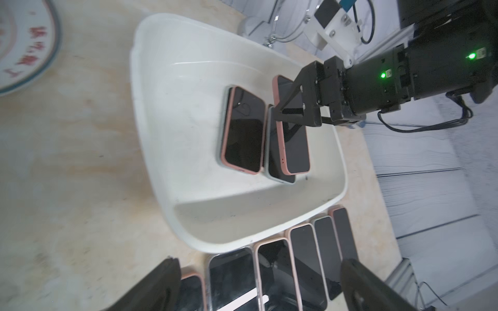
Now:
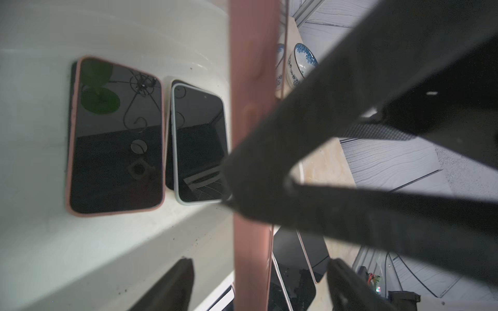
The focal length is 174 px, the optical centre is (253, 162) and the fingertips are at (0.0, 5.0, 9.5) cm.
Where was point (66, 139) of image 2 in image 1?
[222, 124]
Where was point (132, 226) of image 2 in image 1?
[240, 181]
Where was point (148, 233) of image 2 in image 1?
[247, 189]
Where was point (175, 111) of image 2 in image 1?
[270, 121]
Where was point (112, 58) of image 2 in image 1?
[246, 88]
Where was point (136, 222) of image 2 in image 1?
[242, 179]
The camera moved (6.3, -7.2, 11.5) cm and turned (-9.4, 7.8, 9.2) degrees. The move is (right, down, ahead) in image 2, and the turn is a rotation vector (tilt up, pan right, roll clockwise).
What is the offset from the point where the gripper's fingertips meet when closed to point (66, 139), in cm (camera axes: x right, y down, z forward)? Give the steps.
Same point in image 1: (222, 124)
Lens distortion: small
Without the rotation = (222, 124) rotated by (9.4, -7.8, -9.2) degrees = (186, 99)
Parallax in x = 186 - 66 = 120 px
Pixels from centre = 186 - 253 = -67 px
Depth = (focal length * move right - pixels from centre * move ahead) / parallax = (174 * 6.3 - (-67) * 11.5) / 120 = (1096.2 - (-770.5)) / 120 = 1866.7 / 120 = 15.6 cm
Right of the camera = (x - centre x) * depth / focal length = (66 - 253) * 15.6 / 174 = -16.8 cm
Down from the camera = (y - centre y) * depth / focal length = (139 - 162) * 15.6 / 174 = -2.1 cm
From the fingertips = (right, down, depth) - fingertips = (-16.8, -2.1, 15.6) - (0.0, 5.0, 9.5) = (-16.8, -7.1, 6.1) cm
Between the fingers? no
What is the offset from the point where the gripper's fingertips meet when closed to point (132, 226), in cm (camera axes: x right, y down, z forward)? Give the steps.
Same point in image 1: (240, 181)
Lens distortion: small
Without the rotation = (240, 181) rotated by (9.4, -7.8, -9.2) degrees = (217, 156)
Parallax in x = 217 - 132 = 85 px
Pixels from centre = 217 - 253 = -36 px
Depth = (focal length * move right - pixels from centre * move ahead) / parallax = (174 * 6.3 - (-36) * 11.5) / 85 = (1096.2 - (-414)) / 85 = 1510.2 / 85 = 17.8 cm
Right of the camera ~ -12.4 cm
Down from the camera ~ 6.1 cm
From the fingertips = (right, down, depth) - fingertips = (-12.4, 6.1, 17.8) - (0.0, 5.0, 9.5) = (-12.4, 1.1, 8.3) cm
Between the fingers? no
